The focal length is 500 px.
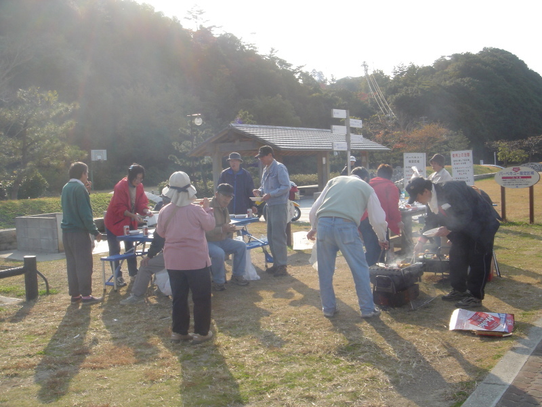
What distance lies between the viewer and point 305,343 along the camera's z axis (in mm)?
4512

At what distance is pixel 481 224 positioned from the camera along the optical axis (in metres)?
5.21

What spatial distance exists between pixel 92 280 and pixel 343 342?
460 centimetres

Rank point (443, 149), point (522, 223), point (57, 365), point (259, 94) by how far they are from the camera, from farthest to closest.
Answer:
point (259, 94) > point (443, 149) > point (522, 223) > point (57, 365)

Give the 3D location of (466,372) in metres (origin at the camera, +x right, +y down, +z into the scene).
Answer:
(1.47, 1.27, 3.79)

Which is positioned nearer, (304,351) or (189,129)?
(304,351)

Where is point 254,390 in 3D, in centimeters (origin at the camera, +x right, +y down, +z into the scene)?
(-12, 133, 358)

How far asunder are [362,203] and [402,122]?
42.5 metres

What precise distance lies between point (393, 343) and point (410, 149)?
3530cm

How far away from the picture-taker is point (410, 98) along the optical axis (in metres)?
50.3

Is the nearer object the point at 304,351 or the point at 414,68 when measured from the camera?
the point at 304,351

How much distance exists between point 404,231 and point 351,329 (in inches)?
146

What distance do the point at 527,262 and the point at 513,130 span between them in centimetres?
5853

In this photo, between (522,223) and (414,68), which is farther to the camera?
(414,68)

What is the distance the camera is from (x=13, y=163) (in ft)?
70.8

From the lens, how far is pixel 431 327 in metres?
4.86

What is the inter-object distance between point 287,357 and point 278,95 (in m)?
42.5

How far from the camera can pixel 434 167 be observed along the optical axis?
855 cm

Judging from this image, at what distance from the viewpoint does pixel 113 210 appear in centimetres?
686

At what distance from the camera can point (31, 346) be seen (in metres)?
4.74

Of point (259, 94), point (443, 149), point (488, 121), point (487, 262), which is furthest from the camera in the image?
point (488, 121)

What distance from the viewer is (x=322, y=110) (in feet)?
167

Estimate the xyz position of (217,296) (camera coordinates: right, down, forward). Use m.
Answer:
(-0.68, 1.18, 6.43)
